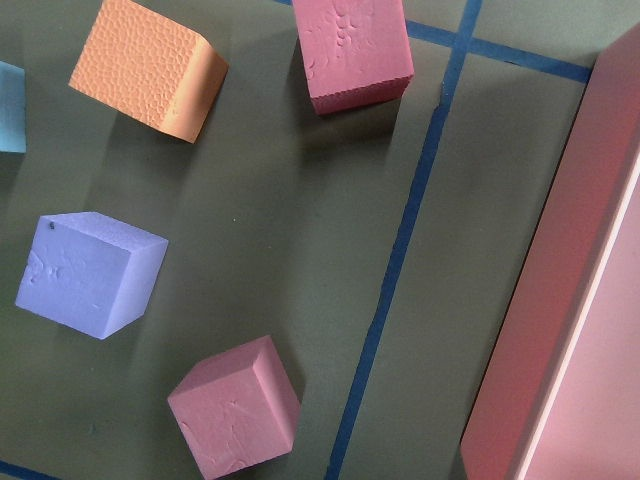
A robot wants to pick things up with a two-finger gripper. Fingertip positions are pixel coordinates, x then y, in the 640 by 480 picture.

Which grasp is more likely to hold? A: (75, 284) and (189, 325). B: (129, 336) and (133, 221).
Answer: B

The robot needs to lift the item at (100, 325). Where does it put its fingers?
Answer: [[102, 206], [114, 335]]

